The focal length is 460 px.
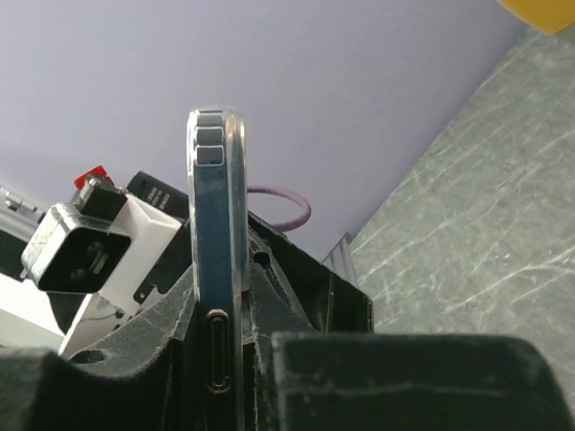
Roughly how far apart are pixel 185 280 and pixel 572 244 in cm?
41.8

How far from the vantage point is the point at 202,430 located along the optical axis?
101 millimetres

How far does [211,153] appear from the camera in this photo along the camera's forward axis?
10.2 cm

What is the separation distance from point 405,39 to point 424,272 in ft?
1.17

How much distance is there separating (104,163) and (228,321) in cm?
79.6

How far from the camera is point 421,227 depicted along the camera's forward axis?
2.178 ft

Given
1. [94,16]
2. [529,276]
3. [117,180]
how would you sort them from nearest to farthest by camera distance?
[529,276]
[94,16]
[117,180]

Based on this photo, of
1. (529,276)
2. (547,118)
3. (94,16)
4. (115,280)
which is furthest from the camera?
(94,16)

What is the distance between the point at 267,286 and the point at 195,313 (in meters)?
0.02

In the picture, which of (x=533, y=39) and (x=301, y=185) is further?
(x=301, y=185)

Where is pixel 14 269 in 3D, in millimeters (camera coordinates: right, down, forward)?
(-623, 123, 978)

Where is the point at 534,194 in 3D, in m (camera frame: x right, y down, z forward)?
(0.258, -0.023, 0.502)

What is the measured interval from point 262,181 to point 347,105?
0.20 metres

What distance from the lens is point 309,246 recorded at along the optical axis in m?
0.88

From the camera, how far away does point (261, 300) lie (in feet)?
0.34

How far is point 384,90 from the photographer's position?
742 millimetres

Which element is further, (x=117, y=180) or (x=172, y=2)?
(x=117, y=180)

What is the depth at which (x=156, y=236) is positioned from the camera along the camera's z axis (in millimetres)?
242

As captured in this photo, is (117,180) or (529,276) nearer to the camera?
(529,276)

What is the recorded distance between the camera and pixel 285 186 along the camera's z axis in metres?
0.82

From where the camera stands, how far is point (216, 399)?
0.332 feet

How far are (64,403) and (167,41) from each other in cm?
75.9

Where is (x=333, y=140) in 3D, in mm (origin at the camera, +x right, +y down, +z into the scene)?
(76, -127, 782)
